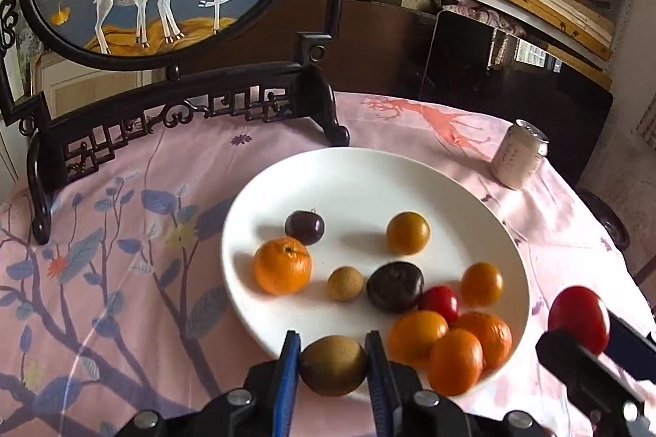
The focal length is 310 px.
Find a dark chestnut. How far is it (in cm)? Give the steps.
Pixel: (397, 284)
Edge pixels: (383, 310), (407, 261)
Span in the image = √((407 - 383)² + (310 - 261)²) = 55 px
Actual span ≈ 4.1 cm
Depth = focal length × actual span / span in the image = 310 × 4.1 / 55 = 23.1 cm
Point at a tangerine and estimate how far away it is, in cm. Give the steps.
Pixel: (281, 265)
Edge pixels: (253, 270), (311, 261)
Span in the image = √((311 - 253)² + (270 - 261)²) = 59 px
Actual span ≈ 4.0 cm
Depth = focal length × actual span / span in the image = 310 × 4.0 / 59 = 21.0 cm
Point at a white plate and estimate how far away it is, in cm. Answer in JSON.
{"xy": [357, 187], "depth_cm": 30.4}
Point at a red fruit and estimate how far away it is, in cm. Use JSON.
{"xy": [578, 312], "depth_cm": 9.1}
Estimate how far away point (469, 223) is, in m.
0.292
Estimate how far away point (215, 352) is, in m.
0.192
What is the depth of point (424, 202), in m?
0.311
